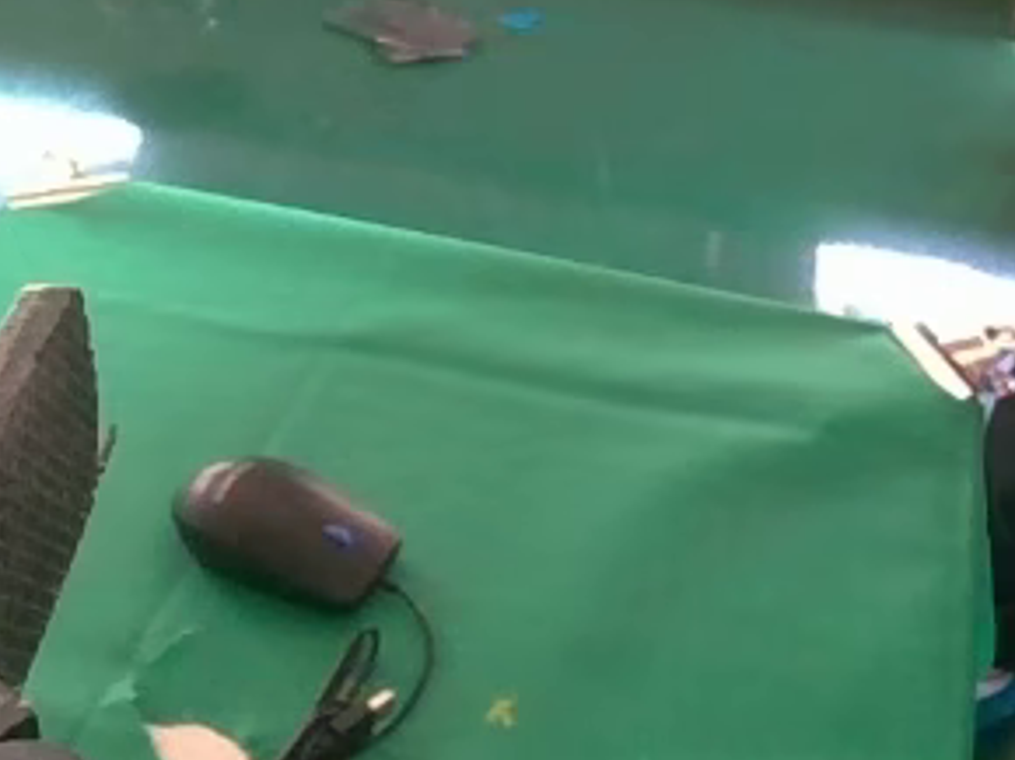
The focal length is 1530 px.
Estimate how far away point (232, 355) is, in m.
0.823
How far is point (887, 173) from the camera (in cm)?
259.9
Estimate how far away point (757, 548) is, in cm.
71.5
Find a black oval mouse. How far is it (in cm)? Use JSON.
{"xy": [288, 530], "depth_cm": 66.9}
